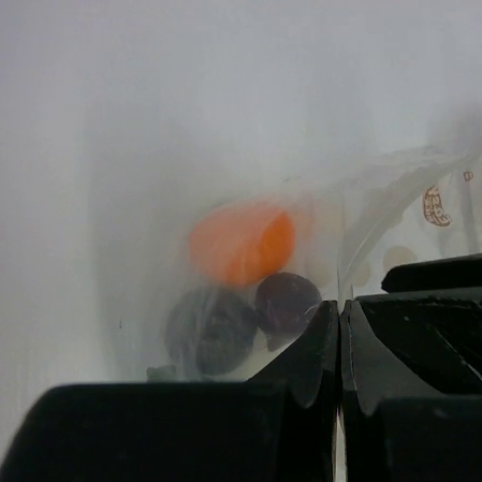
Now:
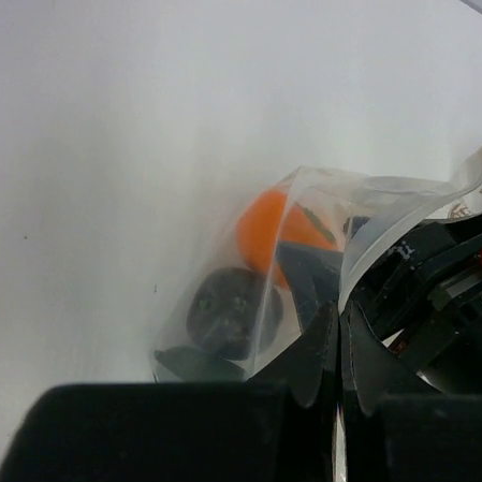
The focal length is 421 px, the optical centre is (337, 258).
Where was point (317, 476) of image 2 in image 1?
on the gripper
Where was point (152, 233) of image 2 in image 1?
[120, 267]
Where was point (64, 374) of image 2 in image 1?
hidden
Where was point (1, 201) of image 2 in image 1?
out of view
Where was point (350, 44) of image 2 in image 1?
[303, 33]
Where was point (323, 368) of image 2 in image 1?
on the gripper
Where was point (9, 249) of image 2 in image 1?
out of view
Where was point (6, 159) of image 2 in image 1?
out of view
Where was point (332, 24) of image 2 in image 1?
[280, 16]
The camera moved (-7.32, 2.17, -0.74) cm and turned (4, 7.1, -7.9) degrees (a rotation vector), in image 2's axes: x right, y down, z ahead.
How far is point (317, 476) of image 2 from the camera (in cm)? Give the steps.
In image 1: it moves with the camera, so can't triangulate
Depth ≈ 6.4 cm
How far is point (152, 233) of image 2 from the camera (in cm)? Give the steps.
In image 1: (120, 267)
Lens distortion: small
Without the rotation = (120, 267) rotated by (-4, -7.1, 7.9) degrees = (48, 262)
Disparity in x = 48 - 152 = -104 px
Pixels from centre = 48 - 337 = -289 px
Depth = (focal length * move right - pixels from centre * move ahead) / disparity = (421 * (-7.32) - (-289) * (-0.74)) / (-104) = (-3081.72 - 213.86) / (-104) = -3295.58 / (-104) = 31.7 cm
